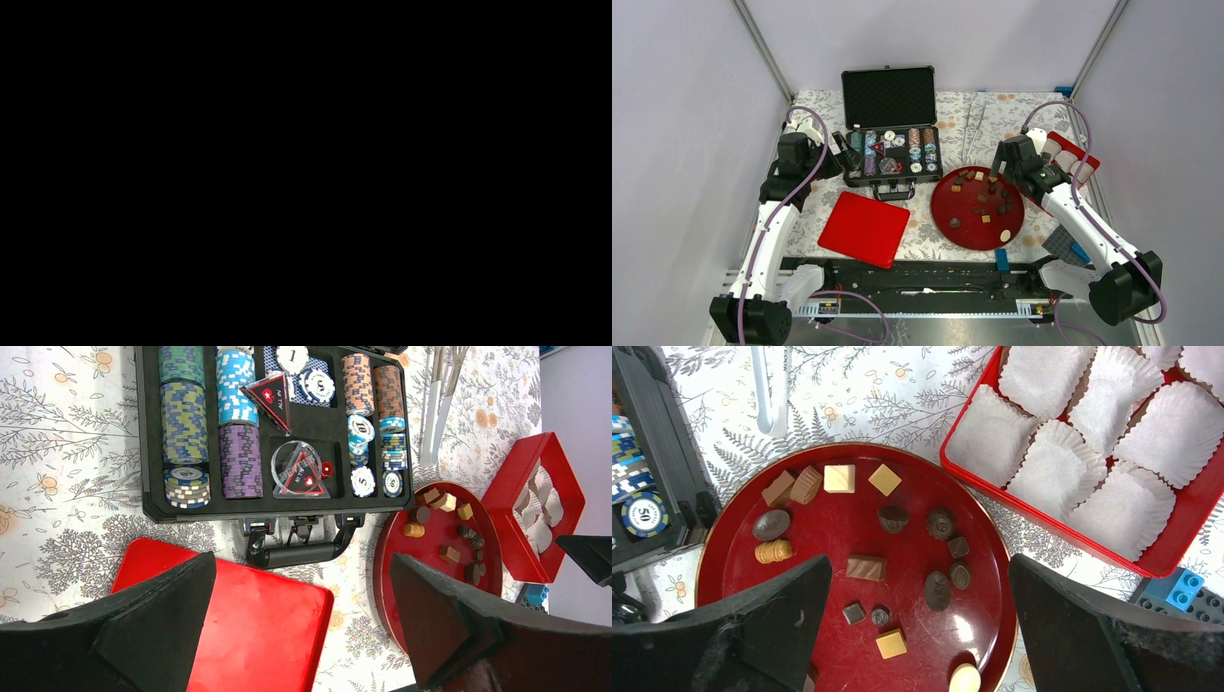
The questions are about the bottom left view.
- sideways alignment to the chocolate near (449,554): right: 23.8 centimeters
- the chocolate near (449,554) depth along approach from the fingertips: 20.8 centimeters
